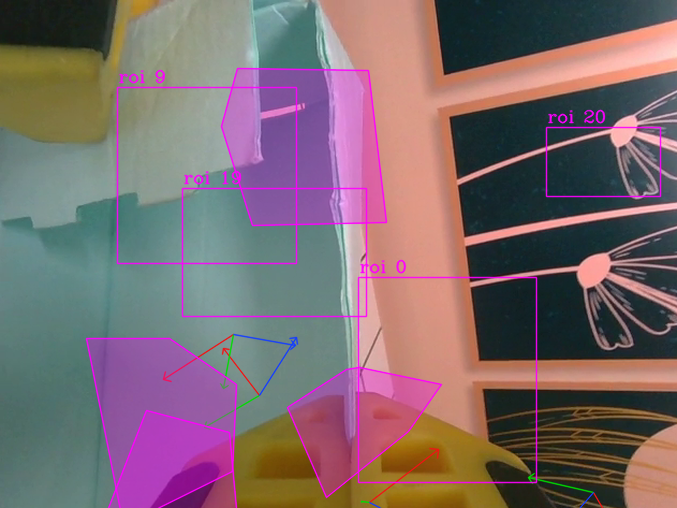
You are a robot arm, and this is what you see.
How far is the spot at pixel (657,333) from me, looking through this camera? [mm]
About 471mm
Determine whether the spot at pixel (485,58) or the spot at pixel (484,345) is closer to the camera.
The spot at pixel (485,58)
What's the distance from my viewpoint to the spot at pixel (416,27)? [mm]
About 444mm
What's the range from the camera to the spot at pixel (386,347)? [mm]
About 576mm
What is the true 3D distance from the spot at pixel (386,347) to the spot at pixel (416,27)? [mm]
About 388mm
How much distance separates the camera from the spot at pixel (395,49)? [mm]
About 457mm
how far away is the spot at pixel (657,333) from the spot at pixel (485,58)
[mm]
About 359mm
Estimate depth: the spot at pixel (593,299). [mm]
About 480mm
